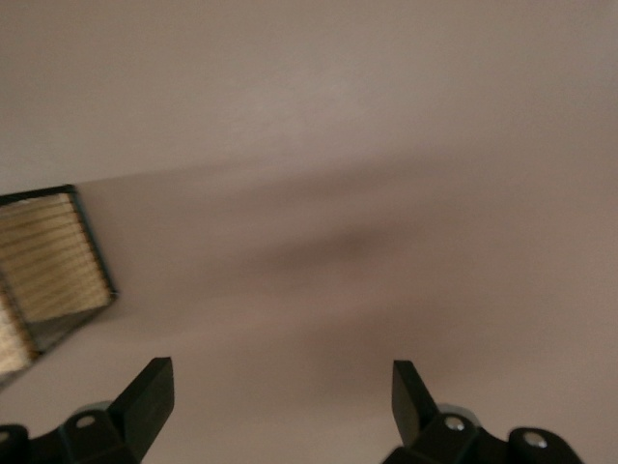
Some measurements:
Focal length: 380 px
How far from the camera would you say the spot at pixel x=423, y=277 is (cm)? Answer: It's roughly 49 cm from the lens.
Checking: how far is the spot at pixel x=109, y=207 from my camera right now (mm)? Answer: The spot at pixel x=109, y=207 sits about 473 mm away.
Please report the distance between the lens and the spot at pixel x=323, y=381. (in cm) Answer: It's about 53 cm away.
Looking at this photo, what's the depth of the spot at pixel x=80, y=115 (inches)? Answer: About 18 in.
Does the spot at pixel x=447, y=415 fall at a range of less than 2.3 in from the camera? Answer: no
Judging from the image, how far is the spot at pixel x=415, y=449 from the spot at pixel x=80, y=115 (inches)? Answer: The distance is about 20 in.
